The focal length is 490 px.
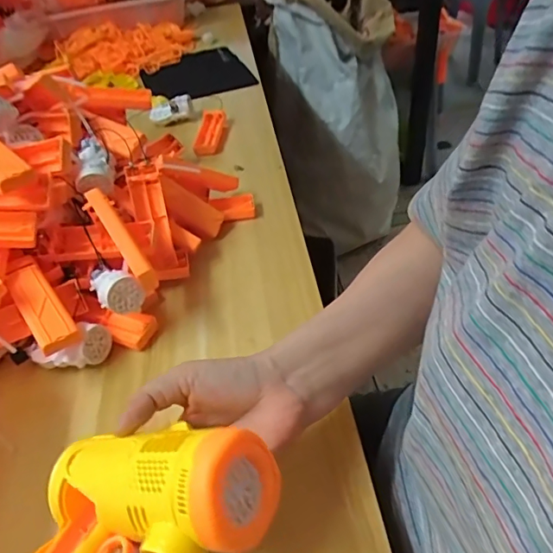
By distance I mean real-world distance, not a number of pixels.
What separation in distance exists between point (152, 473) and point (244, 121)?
656mm

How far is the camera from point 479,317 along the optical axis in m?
0.23

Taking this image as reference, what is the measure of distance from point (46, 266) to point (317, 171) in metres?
0.96

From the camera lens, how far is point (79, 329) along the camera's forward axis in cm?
41.9

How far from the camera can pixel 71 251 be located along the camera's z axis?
48.0cm

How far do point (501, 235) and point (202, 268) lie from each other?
0.35m

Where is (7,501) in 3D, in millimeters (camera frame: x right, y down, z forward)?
(-200, 167, 366)

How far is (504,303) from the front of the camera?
22.2 cm

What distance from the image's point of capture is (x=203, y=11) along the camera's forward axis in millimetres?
1268

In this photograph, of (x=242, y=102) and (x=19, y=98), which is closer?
(x=19, y=98)

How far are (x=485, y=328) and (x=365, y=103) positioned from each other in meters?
1.21

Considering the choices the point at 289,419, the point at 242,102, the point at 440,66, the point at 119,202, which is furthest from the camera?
the point at 440,66

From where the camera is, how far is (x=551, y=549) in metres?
0.19

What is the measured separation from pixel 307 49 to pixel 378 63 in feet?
1.03

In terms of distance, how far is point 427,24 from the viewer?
1.57 metres

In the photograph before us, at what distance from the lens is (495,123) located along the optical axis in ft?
0.81

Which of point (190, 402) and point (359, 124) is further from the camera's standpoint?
point (359, 124)

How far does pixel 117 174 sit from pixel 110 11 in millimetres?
819

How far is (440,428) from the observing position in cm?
25.6

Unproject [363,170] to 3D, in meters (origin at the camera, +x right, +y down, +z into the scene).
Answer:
(0.246, -0.300, 1.393)

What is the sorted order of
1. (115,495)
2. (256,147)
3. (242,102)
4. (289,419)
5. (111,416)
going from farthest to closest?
(242,102) → (256,147) → (111,416) → (289,419) → (115,495)

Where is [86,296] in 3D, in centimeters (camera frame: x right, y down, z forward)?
(-18.9, 2.0, 49.1)

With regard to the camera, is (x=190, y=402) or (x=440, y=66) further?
(x=440, y=66)
